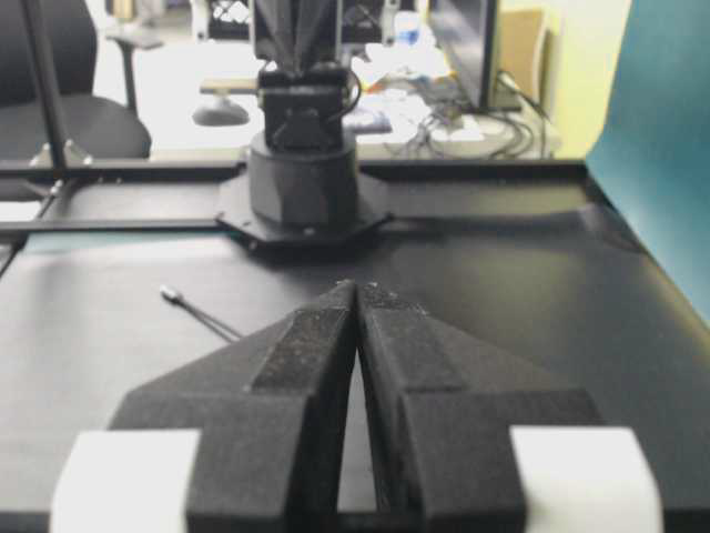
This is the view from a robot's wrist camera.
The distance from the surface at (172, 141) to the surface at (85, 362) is 79.0 cm.
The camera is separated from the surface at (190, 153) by 127.0 cm.
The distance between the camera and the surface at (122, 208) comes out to 85.4 cm.
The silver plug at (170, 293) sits 68.3 cm from the camera.
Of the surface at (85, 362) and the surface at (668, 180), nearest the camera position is the surface at (85, 362).
